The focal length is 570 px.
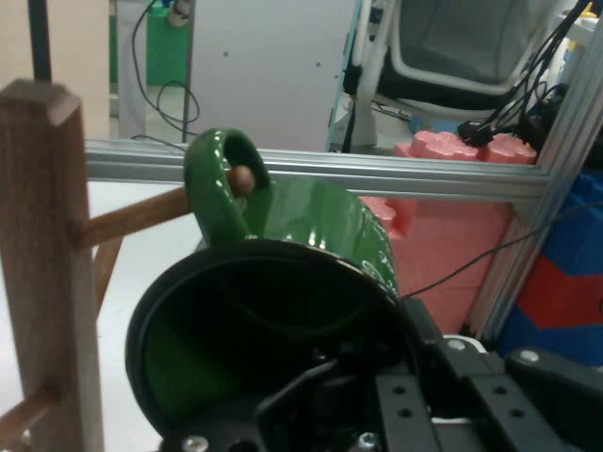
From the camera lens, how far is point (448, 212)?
120.6 cm

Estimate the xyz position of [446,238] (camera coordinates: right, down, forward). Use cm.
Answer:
(31.5, 2.9, 125.0)

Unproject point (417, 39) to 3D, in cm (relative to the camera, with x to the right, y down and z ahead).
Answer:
(31.4, -50.8, 155.9)

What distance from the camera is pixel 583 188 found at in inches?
45.98

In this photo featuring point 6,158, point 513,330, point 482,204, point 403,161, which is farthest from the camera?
point 513,330

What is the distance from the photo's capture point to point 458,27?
1531 millimetres

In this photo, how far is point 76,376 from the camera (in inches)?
7.98

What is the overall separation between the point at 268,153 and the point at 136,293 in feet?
1.587

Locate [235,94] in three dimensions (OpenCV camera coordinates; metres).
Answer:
(-0.132, -0.258, 1.123)

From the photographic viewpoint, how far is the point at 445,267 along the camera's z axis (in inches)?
51.40

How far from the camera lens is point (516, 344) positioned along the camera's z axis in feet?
4.457

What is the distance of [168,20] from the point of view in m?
2.371

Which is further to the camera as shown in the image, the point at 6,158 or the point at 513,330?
the point at 513,330

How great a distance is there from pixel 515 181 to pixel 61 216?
109.4 centimetres

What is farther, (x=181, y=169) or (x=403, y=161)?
(x=403, y=161)

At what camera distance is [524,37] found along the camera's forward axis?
1.527m

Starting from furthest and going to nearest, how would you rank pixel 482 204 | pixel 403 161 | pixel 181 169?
1. pixel 482 204
2. pixel 403 161
3. pixel 181 169

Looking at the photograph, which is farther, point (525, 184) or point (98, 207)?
point (525, 184)

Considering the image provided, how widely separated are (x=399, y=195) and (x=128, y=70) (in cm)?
54.9

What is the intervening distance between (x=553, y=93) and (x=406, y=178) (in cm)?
46.5

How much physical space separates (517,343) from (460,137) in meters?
0.511

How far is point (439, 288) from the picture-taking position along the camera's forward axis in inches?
53.00

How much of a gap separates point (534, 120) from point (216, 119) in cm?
69.7
